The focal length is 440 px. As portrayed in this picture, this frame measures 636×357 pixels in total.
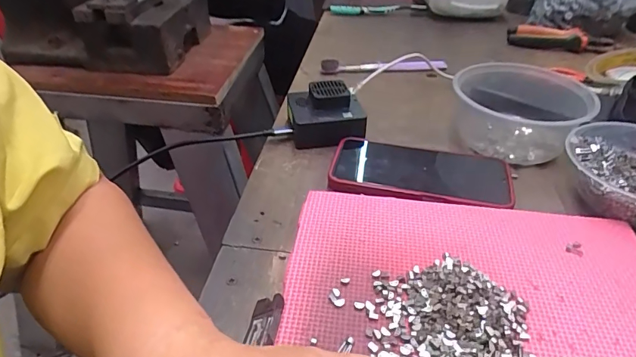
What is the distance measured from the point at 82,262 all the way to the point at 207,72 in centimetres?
52.0

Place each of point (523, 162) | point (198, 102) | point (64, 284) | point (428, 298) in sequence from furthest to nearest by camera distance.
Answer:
1. point (198, 102)
2. point (523, 162)
3. point (428, 298)
4. point (64, 284)

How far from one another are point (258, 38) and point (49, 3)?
13.74 inches

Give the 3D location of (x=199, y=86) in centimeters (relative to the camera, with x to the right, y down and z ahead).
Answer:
(-18.3, -14.2, 68.0)

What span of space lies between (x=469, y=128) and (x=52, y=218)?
0.420 m

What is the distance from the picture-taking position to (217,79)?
0.704 m

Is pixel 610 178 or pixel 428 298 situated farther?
pixel 610 178

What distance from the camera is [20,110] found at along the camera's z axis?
0.869ft

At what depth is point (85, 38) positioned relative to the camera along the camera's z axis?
26.91 inches

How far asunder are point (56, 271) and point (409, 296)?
0.225 metres

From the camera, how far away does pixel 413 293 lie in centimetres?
29.9

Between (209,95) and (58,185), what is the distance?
40.4 centimetres

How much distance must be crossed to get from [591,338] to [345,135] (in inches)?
10.87

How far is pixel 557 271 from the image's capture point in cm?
32.2

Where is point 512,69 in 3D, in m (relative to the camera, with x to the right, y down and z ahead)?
(0.230, -0.130, 0.522)

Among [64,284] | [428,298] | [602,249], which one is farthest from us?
[602,249]

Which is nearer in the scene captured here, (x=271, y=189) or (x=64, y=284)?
(x=64, y=284)

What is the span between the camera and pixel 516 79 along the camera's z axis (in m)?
0.542

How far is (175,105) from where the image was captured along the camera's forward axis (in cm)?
67.2

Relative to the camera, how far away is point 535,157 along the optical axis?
44.9 cm

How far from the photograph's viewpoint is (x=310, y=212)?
0.371 m

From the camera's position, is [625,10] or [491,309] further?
[625,10]

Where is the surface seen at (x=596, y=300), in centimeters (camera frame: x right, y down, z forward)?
(19.0, 8.4, 30.1)
